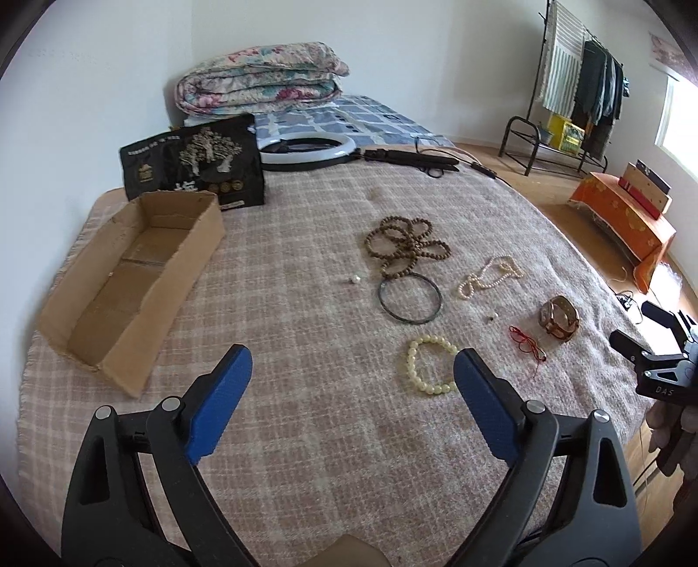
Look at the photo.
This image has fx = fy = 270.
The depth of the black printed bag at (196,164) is 0.33 m.
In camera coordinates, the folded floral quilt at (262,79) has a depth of 0.86 m.
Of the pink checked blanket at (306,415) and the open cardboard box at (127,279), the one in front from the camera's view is the pink checked blanket.
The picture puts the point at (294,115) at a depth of 0.91 m.
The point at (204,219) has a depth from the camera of 0.27 m.
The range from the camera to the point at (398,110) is 1.57 m.
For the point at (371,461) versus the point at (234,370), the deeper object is the point at (371,461).
